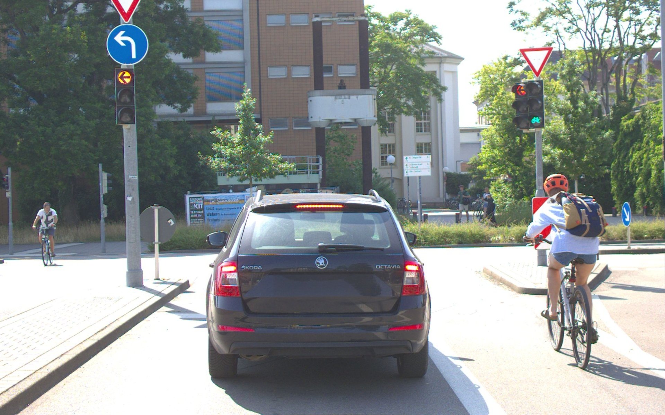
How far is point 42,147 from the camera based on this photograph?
54330 mm

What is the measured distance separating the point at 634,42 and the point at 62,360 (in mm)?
63901

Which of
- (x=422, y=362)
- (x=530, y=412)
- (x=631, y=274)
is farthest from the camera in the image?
(x=631, y=274)

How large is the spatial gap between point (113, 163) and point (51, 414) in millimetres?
49197

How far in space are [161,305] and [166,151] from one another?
4286 cm

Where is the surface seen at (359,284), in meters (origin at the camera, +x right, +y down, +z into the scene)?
(0.21, 0.58, 8.49)

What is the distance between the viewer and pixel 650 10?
67.1 meters

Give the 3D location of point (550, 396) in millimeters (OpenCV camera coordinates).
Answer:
(1649, 1435, 8869)

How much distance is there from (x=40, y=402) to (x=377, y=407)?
2363mm

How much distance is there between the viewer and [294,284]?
26.8 feet

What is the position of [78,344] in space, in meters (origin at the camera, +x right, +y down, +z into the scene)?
(-2.28, 1.27, 10.74)

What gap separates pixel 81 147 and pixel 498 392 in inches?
1846

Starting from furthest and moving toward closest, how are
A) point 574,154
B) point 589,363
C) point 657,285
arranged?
point 574,154 > point 657,285 > point 589,363

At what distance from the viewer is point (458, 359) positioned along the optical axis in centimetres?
1060

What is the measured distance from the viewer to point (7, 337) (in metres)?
11.3

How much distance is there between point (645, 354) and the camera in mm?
10927

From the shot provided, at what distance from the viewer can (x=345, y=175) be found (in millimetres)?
66539

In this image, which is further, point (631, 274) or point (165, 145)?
point (165, 145)

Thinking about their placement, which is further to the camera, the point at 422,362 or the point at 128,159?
the point at 128,159

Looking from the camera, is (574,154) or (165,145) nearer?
(574,154)

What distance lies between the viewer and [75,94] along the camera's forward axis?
5683cm

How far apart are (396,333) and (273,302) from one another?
0.95m

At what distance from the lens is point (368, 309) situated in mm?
8551
